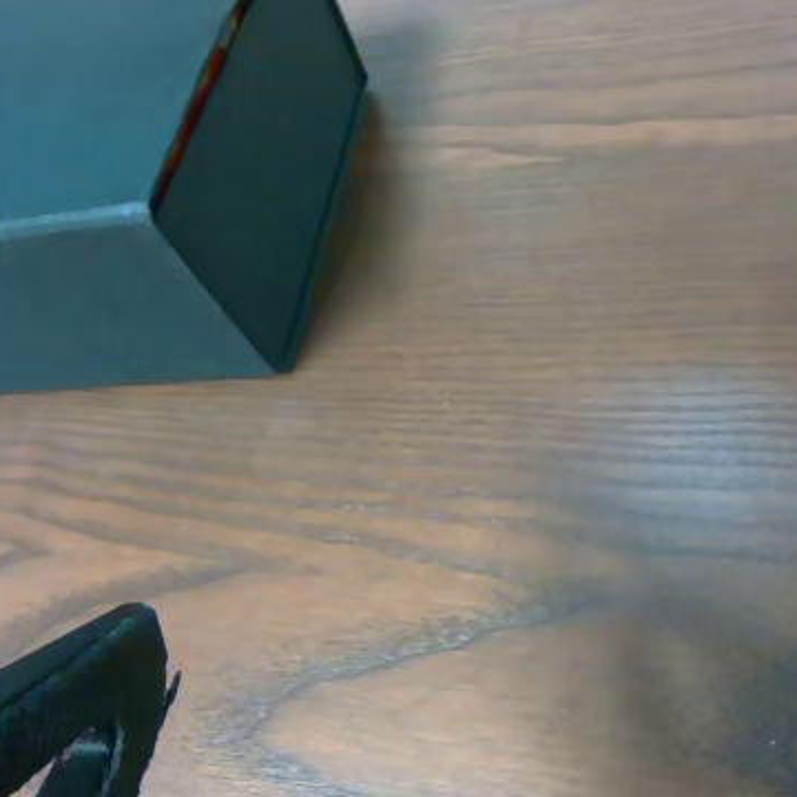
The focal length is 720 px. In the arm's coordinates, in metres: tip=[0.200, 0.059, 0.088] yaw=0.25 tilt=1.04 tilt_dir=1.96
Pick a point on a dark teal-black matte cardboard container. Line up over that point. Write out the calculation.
Dark teal-black matte cardboard container: at (5, 273)
Where the gripper would land: (597, 763)
Offset right in the picture ≈ -0.166 m
Offset up in the picture ≈ 0.132 m
Picture right, in the arm's axes = (cos(yaw), sin(yaw)) = (cos(0.25), sin(0.25)) = (0.969, 0.247)
Picture up, in the arm's axes = (-sin(yaw), cos(yaw)) = (-0.247, 0.969)
Move = offset right × picture right + offset up × picture up = -0.166 × (0.969, 0.247) + 0.132 × (-0.247, 0.969) = (-0.193, 0.087) m
Goal = tip + move = (0.200, 0.059) + (-0.193, 0.087) = (0.007, 0.146) m
Distance to move = √((-0.193)² + 0.087²) = 0.212 m
Lined up to begin with (within 0.02 m)? 0.212 ≥ 0.02, so no
